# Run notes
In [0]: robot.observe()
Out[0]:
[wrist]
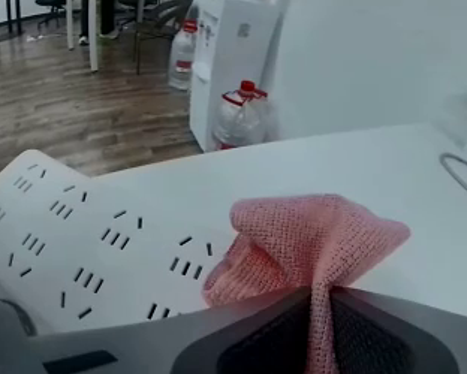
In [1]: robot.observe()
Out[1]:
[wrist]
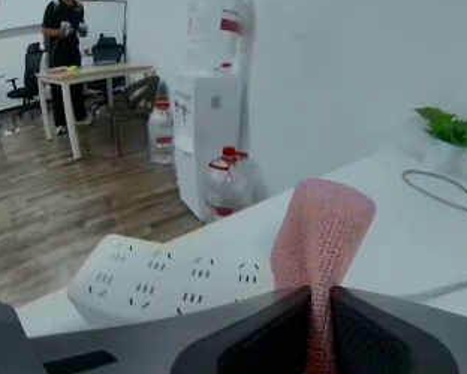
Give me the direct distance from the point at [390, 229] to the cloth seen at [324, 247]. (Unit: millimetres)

261

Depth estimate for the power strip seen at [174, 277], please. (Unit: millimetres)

210

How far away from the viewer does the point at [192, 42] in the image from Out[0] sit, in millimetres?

1709

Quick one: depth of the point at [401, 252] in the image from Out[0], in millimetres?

169

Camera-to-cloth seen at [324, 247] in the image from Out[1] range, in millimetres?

110

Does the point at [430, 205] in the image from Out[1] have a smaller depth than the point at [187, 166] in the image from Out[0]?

no

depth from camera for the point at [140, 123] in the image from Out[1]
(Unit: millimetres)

3078

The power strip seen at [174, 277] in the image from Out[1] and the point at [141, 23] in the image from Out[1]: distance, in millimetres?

3556

